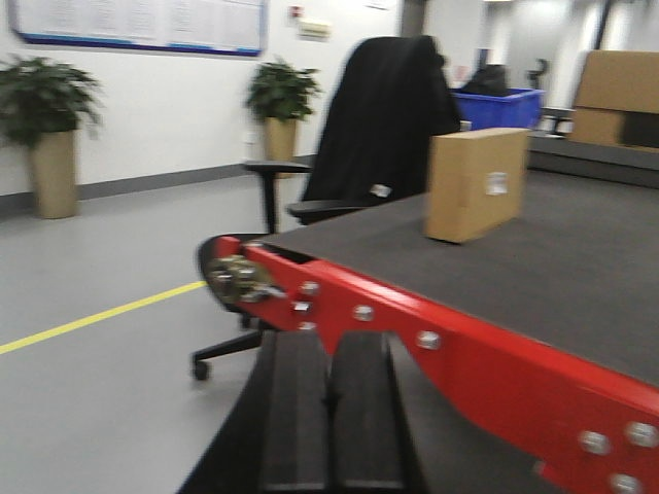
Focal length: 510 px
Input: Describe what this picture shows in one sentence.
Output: A conveyor with a dark belt and a red side frame carries a cardboard box in a bright room, with an office chair and potted plants behind it and dark gripper fingers at the bottom.
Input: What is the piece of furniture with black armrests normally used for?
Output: It is normally used for sitting on, often while working.
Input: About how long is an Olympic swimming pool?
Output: 50 metres
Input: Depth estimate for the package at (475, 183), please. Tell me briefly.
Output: Approximately 73.6 centimeters.
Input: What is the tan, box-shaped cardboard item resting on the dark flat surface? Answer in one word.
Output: Box
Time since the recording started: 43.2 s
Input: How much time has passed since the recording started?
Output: 43.2 seconds have passed since the recording started.
